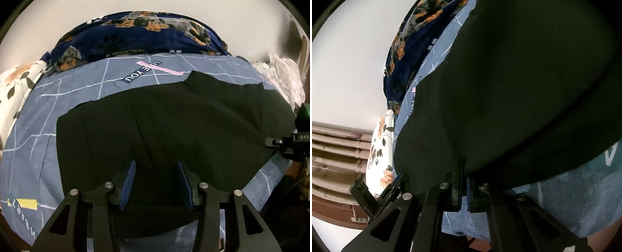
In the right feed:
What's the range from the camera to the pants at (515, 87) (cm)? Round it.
Roughly 8 cm.
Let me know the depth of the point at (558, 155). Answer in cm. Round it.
Roughly 6 cm.
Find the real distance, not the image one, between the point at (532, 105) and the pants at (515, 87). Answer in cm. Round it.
Roughly 2 cm.
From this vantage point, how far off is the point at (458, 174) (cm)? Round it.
Roughly 9 cm.
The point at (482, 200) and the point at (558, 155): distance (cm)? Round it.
Roughly 6 cm.
